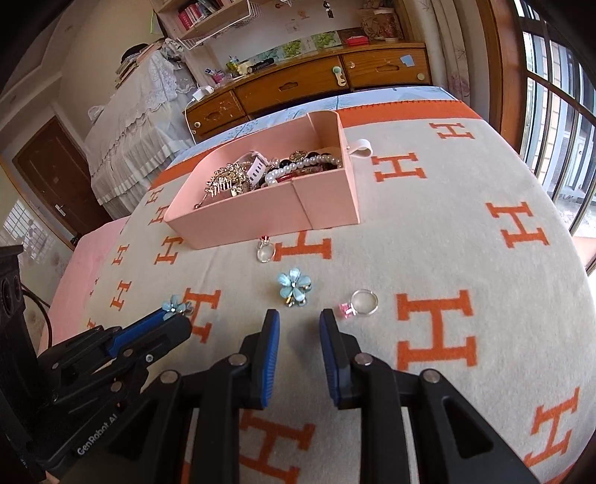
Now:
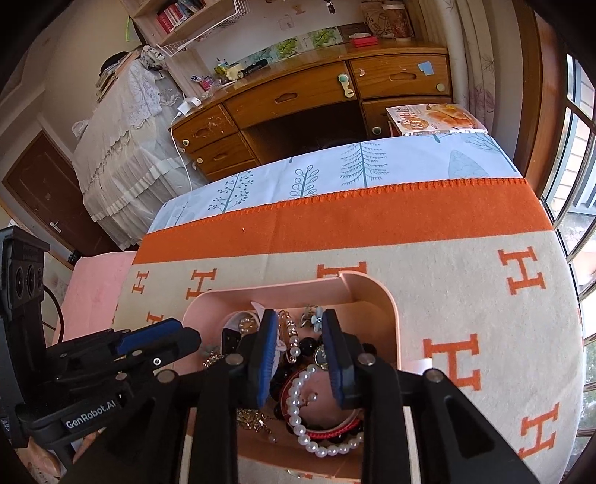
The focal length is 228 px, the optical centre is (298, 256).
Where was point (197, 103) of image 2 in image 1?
[211, 91]
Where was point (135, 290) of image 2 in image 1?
[148, 203]
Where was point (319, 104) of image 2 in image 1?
[316, 92]
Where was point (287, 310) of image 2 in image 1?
[274, 160]
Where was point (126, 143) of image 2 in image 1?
[141, 124]
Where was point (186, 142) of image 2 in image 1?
[198, 124]
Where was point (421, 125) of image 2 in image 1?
hidden
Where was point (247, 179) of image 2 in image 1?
[253, 123]
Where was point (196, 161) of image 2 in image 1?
hidden
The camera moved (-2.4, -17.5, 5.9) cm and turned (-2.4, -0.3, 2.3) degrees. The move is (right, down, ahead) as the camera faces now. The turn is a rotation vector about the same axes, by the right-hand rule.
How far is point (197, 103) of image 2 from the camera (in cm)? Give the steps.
Same point in image 1: (211, 91)
Lens distortion: too large to triangulate
Estimated depth ~ 79.4 cm
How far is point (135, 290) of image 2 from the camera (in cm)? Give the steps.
Same point in image 1: (148, 203)
Lens distortion: too large to triangulate
Estimated depth ~ 32.7 cm
